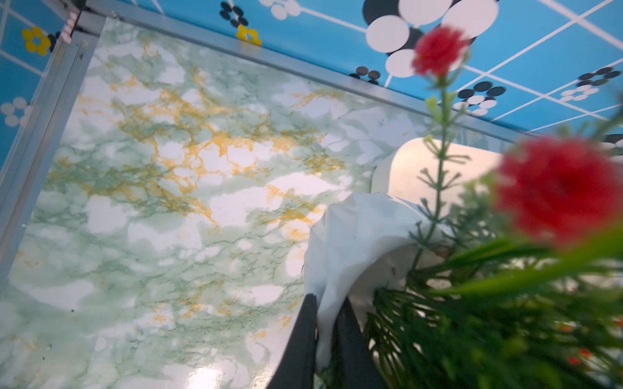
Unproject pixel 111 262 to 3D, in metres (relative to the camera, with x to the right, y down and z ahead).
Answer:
(-0.247, 0.087, 0.255)

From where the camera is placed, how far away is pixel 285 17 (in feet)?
0.944

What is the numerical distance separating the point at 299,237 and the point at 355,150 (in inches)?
5.80

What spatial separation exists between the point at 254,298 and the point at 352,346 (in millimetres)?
256

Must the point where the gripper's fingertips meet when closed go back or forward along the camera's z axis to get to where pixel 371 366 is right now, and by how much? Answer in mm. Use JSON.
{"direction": "back", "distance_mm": 36}

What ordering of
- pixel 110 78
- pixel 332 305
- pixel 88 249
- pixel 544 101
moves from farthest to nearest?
1. pixel 544 101
2. pixel 110 78
3. pixel 88 249
4. pixel 332 305

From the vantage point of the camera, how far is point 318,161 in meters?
0.320

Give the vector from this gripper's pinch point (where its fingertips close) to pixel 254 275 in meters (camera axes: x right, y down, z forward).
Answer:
(-0.088, 0.063, 0.191)

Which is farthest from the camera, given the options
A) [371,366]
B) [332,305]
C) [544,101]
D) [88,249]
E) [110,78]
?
[544,101]

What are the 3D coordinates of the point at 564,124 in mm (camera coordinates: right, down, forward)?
(439, -98, 393)

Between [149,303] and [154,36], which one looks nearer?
[149,303]

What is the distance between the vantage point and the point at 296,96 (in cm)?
32.5

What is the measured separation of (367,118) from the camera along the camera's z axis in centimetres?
34.5

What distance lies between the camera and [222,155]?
0.963 ft

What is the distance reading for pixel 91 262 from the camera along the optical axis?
0.251m

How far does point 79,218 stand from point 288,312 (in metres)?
0.270

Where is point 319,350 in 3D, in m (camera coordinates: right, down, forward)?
(-0.001, 0.059, 0.081)

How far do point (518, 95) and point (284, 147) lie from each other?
14.92 inches

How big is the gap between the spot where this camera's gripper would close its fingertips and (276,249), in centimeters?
21.2

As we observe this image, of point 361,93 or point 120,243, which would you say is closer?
point 120,243

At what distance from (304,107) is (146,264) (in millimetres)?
279

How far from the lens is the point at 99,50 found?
27.7 cm

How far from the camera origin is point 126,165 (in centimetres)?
26.9

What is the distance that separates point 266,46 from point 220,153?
17.2 cm

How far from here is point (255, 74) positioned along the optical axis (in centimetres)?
31.5

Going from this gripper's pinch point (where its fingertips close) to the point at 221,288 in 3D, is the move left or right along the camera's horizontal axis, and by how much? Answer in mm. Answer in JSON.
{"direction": "left", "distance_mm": 127}

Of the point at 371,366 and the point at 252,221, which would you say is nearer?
the point at 371,366
